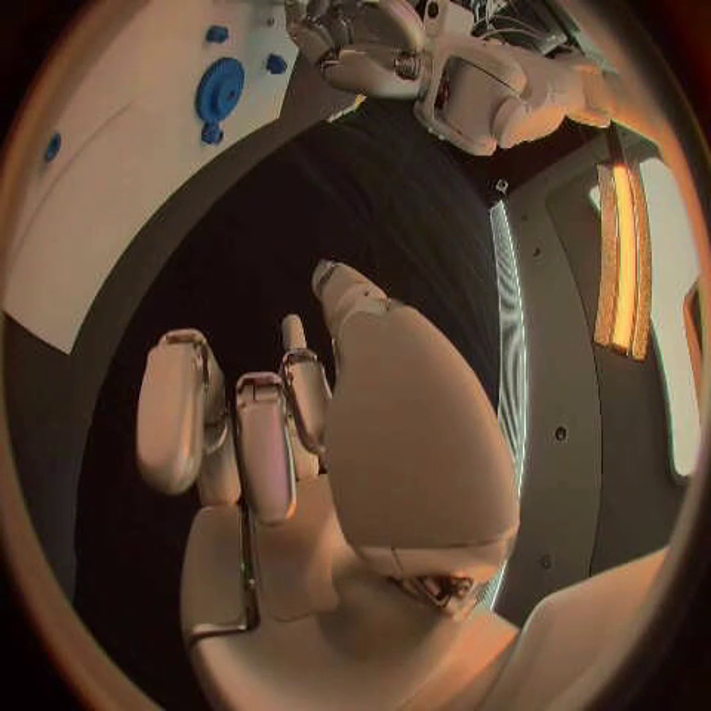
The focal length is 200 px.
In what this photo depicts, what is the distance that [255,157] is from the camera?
27.6 cm

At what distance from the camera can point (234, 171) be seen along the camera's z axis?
247 mm

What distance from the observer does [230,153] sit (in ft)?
0.676

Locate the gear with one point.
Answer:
(219, 91)
